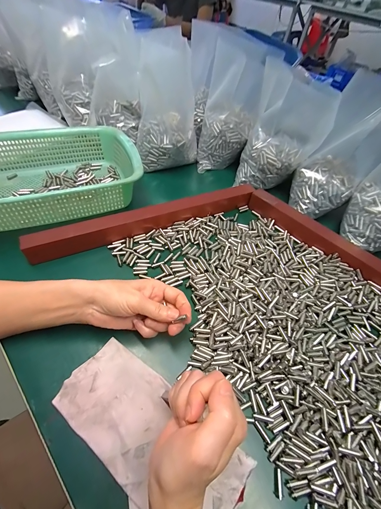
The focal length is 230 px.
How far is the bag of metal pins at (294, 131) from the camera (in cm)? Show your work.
Endpoints: (298, 68), (264, 190)
Real size ≈ 24.5 cm
Size in the image = √((298 − 264)² + (190 − 68)²) = 127 px
Distance from the camera = focal length × real size ÷ size in the image = 230 × 24.5 ÷ 127 = 44.4 cm
